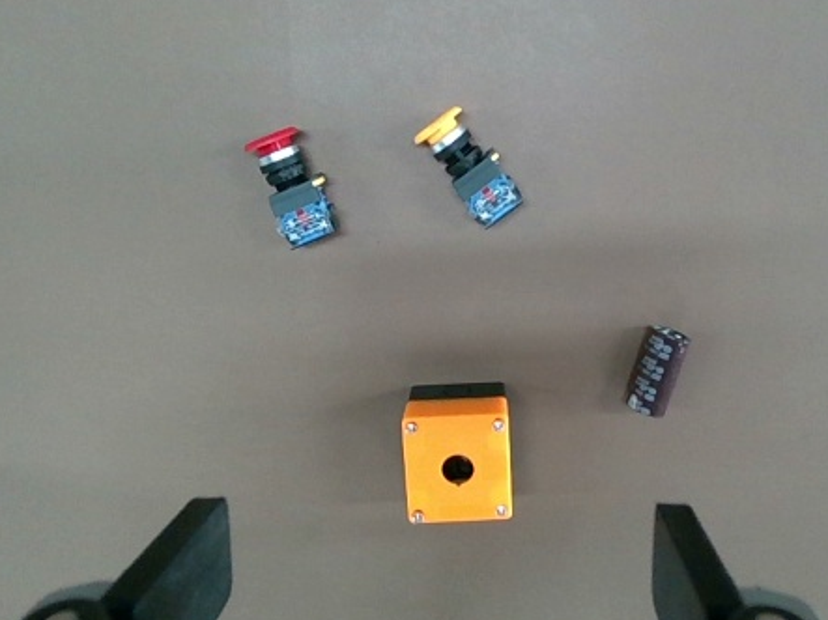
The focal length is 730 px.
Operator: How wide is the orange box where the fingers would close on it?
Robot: A grasp on the orange box requires a jaw opening of about 71 millimetres.
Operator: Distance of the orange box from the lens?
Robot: The orange box sits 489 millimetres from the camera.
